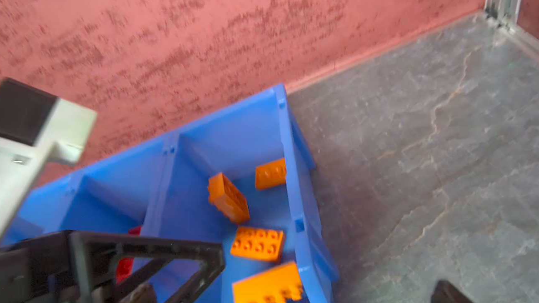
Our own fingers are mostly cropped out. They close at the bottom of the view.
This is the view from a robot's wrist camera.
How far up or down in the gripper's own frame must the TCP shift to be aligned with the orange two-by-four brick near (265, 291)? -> 163 millimeters down
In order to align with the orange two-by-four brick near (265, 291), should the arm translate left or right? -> left
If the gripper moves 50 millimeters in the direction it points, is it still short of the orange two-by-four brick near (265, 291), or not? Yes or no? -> yes
